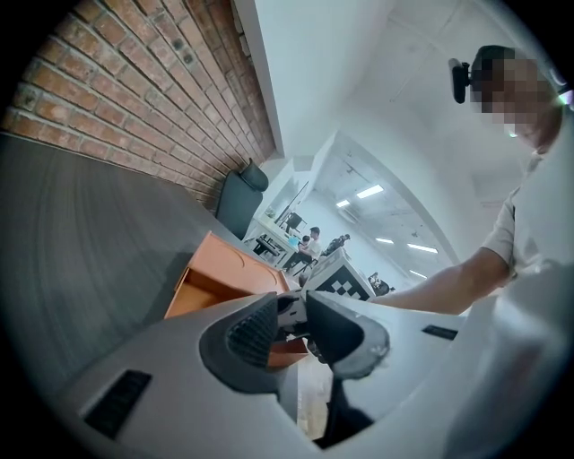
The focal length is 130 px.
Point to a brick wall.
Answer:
(134, 90)

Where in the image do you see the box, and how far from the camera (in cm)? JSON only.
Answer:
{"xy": [221, 268], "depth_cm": 24.0}

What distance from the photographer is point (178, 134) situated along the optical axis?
0.412m

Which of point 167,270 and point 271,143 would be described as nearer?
point 167,270

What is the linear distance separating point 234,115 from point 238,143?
0.207 meters

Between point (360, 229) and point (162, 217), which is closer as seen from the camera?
point (162, 217)

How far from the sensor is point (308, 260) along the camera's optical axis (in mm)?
2982

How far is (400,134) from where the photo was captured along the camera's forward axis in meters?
1.231

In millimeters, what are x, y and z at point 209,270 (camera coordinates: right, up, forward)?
(-137, -76, 211)

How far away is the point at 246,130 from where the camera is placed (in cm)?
73.6

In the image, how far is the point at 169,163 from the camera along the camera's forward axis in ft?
1.511

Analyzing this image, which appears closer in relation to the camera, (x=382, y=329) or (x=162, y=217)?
(x=382, y=329)

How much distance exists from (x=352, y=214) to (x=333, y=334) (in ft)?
16.558

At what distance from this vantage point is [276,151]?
48.29 inches

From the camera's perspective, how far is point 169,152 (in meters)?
0.431

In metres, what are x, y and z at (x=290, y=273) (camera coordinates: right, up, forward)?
(0.043, -1.073, 2.990)

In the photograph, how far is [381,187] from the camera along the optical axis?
2.670 meters

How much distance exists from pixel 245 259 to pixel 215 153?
0.687 metres

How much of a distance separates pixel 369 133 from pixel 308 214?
3.432 metres
